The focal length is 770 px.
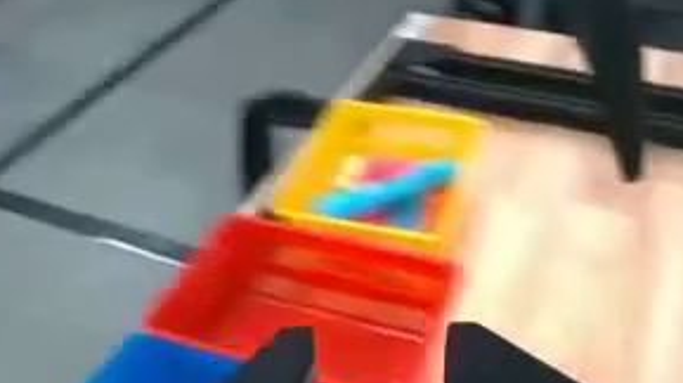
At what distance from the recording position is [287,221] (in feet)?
1.59

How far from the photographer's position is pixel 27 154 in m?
2.20

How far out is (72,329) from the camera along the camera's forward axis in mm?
1612

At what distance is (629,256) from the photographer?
21.09 inches

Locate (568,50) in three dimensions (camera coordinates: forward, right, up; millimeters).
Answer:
(785, 227, 140)

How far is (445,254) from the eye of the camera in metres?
0.45

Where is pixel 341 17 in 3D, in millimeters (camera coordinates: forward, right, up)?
(2932, -3, 652)

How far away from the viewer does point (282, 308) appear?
0.49m

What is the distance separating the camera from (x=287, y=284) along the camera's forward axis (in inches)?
19.55

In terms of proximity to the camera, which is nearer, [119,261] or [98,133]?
[119,261]

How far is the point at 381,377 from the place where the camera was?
0.44 meters

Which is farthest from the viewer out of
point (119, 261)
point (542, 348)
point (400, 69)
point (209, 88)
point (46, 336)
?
point (209, 88)

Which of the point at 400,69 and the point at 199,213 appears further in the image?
the point at 199,213

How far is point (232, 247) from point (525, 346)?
19.1 centimetres

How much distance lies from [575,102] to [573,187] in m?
0.11

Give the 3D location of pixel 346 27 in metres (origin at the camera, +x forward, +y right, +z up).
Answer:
(2.867, 0.014, 0.603)

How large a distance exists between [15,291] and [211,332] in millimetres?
1424

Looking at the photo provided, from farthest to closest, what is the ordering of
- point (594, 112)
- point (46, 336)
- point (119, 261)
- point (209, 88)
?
point (209, 88) → point (119, 261) → point (46, 336) → point (594, 112)

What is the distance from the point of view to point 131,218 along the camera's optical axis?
1.93 m

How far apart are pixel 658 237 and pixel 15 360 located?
1376mm

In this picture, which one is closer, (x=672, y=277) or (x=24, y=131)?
(x=672, y=277)

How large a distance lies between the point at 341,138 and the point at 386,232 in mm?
144

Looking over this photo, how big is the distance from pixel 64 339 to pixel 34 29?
1711 mm
